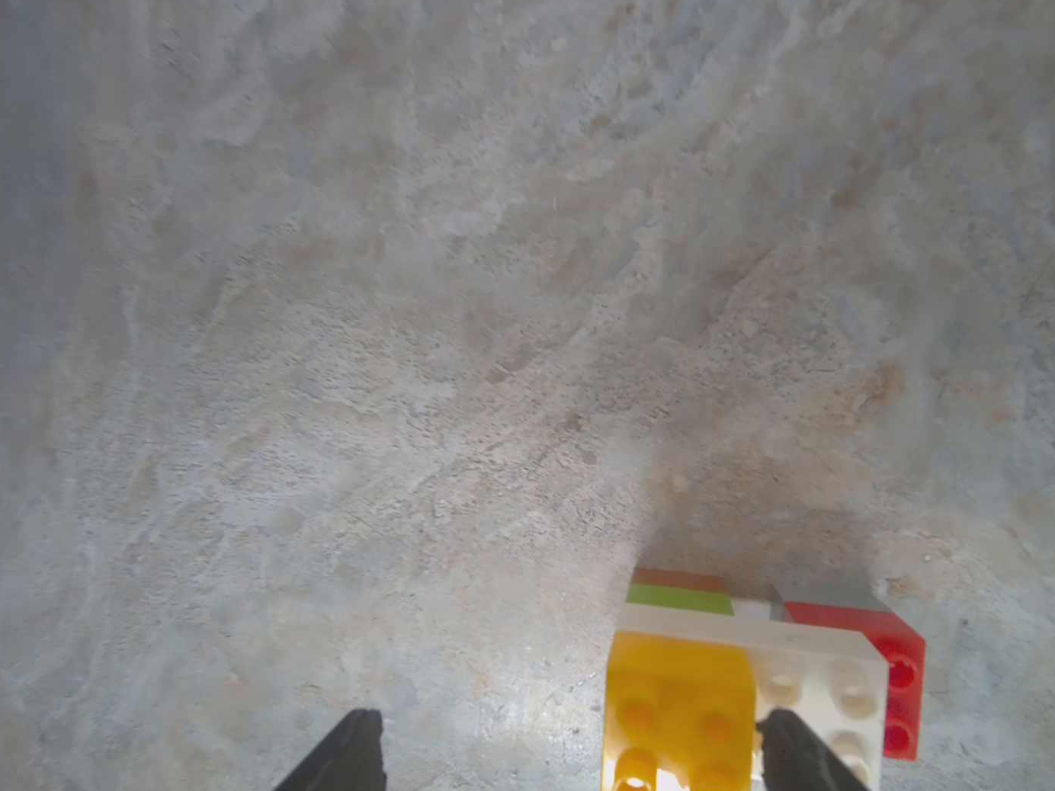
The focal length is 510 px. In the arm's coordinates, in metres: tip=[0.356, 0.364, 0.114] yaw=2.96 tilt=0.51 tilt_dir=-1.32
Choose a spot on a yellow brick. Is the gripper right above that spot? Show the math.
Yellow brick: at (675, 715)
Spot straight below the gripper: (598, 666)
Offset right in the image ≈ 0.019 m
Offset up in the image ≈ -0.008 m
Image right, in the arm's axes = (cos(yaw), sin(yaw)) = (cos(2.96), sin(2.96)) = (-0.984, 0.181)
Image up, in the arm's axes = (-sin(yaw), cos(yaw)) = (-0.181, -0.984)
Move = offset right × image right + offset up × image up = 0.019 × (-0.984, 0.181) + (-0.008) × (-0.181, -0.984) = (-0.017, 0.011) m
Target = tip + move = (0.356, 0.364) + (-0.017, 0.011) = (0.339, 0.375) m
Length of the move = √((-0.017)² + 0.011²) = 0.02025 m
Lined up (within 0.02 m)? 0.02025 ≥ 0.02, so no
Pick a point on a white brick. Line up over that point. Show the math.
White brick: at (829, 683)
Spot straight below the gripper: (598, 666)
Offset right in the image ≈ 0.054 m
Offset up in the image ≈ -0.002 m
Image right, in the arm's axes = (cos(yaw), sin(yaw)) = (cos(2.96), sin(2.96)) = (-0.984, 0.181)
Image up, in the arm's axes = (-sin(yaw), cos(yaw)) = (-0.181, -0.984)
Move = offset right × image right + offset up × image up = 0.054 × (-0.984, 0.181) + (-0.002) × (-0.181, -0.984) = (-0.053, 0.012) m
Target = tip + move = (0.356, 0.364) + (-0.053, 0.012) = (0.303, 0.376) m
Length of the move = √((-0.053)² + 0.012²) = 0.054 m
Already lined up (within 0.02 m)? 0.054 ≥ 0.02, so no
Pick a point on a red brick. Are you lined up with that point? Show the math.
Red brick: at (901, 667)
Spot straight below the gripper: (598, 666)
Offset right in the image ≈ 0.076 m
Offset up in the image ≈ -0.005 m
Image right, in the arm's axes = (cos(yaw), sin(yaw)) = (cos(2.96), sin(2.96)) = (-0.984, 0.181)
Image up, in the arm's axes = (-sin(yaw), cos(yaw)) = (-0.181, -0.984)
Move = offset right × image right + offset up × image up = 0.076 × (-0.984, 0.181) + (-0.005) × (-0.181, -0.984) = (-0.074, 0.019) m
Target = tip + move = (0.356, 0.364) + (-0.074, 0.019) = (0.282, 0.383) m
Length of the move = √((-0.074)² + 0.019²) = 0.076 m
Lined up (within 0.02 m)? 0.076 ≥ 0.02, so no
